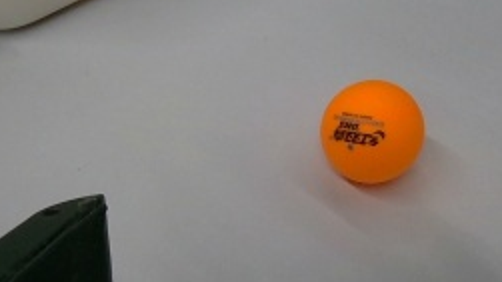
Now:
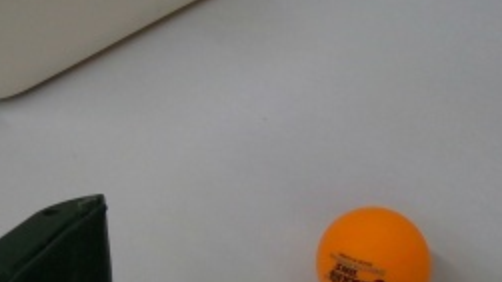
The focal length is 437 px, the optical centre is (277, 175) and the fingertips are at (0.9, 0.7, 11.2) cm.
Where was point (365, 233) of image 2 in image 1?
[365, 96]
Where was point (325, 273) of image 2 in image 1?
[329, 134]
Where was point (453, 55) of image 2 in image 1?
out of view
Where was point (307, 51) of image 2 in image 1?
out of view
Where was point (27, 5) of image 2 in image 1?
out of view
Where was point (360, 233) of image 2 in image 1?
[361, 97]
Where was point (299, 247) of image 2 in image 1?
[301, 130]
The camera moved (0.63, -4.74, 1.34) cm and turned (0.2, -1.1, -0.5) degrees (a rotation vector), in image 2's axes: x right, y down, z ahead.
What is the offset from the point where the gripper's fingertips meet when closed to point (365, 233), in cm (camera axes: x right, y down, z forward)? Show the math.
Same point in image 1: (365, 96)
Lens distortion: small
With the camera's turn undone = (365, 96) rotated by (-0.2, 1.1, 0.5) degrees = (374, 98)
Disparity in y = 98 - 233 = -135 px
Pixels from centre = 98 - 175 = -77 px
Depth = (focal length * move down - pixels from centre * move ahead) / disparity = (437 * (-4.74) - (-77) * 1.34) / (-135) = (-2071.38 - (-103.18)) / (-135) = -1968.2 / (-135) = 14.6 cm
Right of the camera = (x - centre x) * depth / focal length = (365 - 277) * 14.6 / 437 = 2.9 cm
Down from the camera = (y - centre y) * depth / focal length = (233 - 175) * 14.6 / 437 = 1.9 cm
Offset = (right, down, depth) - fingertips = (2.9, 1.9, 14.6) - (0.9, 0.7, 11.2) = (2.0, 1.2, 3.4) cm
Between the fingers? no
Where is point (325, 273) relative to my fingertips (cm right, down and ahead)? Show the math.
Same point in image 1: (329, 134)
Lens distortion: small
With the camera's turn undone = (329, 134) rotated by (-0.2, 1.1, 0.5) degrees = (338, 136)
Disparity in y = 136 - 273 = -137 px
Pixels from centre = 136 - 175 = -39 px
Depth = (focal length * move down - pixels from centre * move ahead) / disparity = (437 * (-4.74) - (-39) * 1.34) / (-137) = (-2071.38 - (-52.26)) / (-137) = -2019.12 / (-137) = 14.7 cm
Right of the camera = (x - centre x) * depth / focal length = (325 - 277) * 14.7 / 437 = 1.6 cm
Down from the camera = (y - centre y) * depth / focal length = (273 - 175) * 14.7 / 437 = 3.3 cm
Offset = (right, down, depth) - fingertips = (1.6, 3.3, 14.7) - (0.9, 0.7, 11.2) = (0.7, 2.6, 3.5) cm
Between the fingers? no
